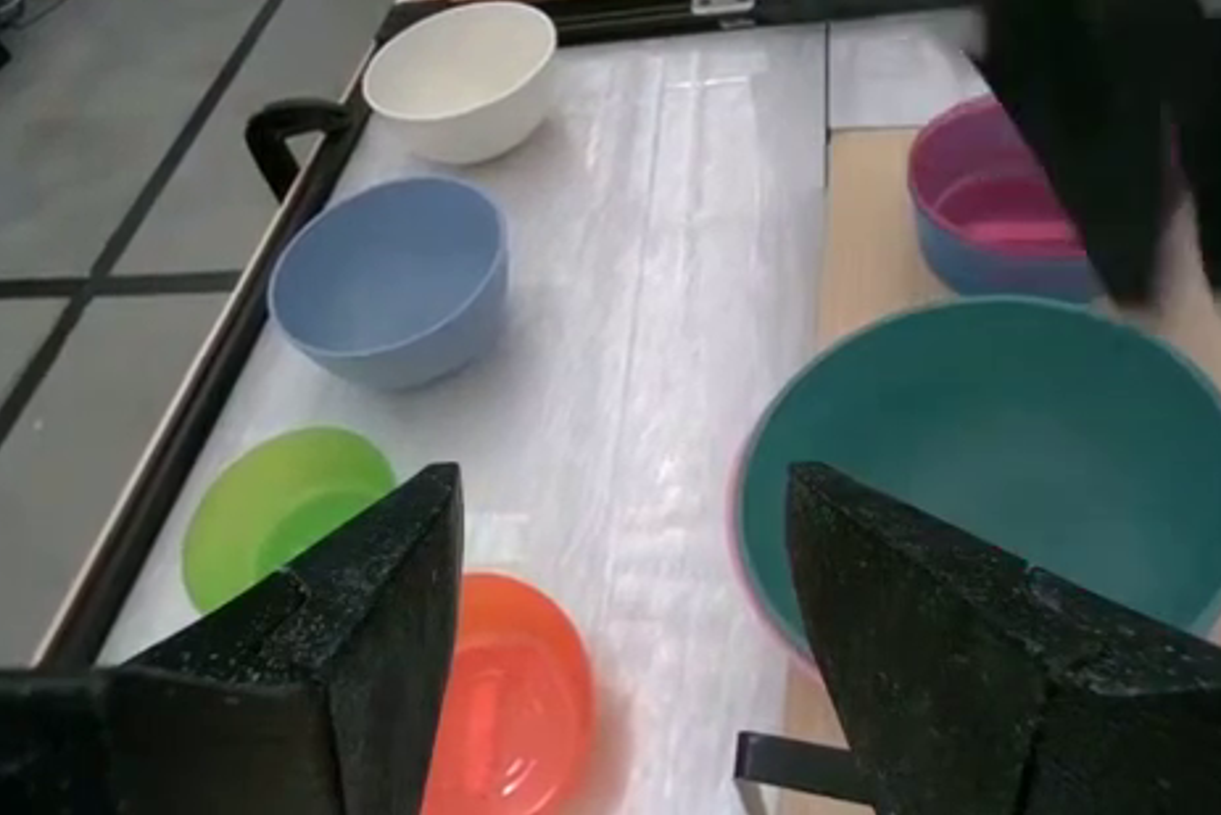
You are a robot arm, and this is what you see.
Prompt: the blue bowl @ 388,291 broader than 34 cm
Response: No.

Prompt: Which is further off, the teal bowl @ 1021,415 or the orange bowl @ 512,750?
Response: orange bowl

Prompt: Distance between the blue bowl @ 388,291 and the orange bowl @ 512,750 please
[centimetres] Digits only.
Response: 28.9

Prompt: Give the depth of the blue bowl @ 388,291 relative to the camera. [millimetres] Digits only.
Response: 546

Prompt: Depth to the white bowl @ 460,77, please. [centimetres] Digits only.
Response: 69.3

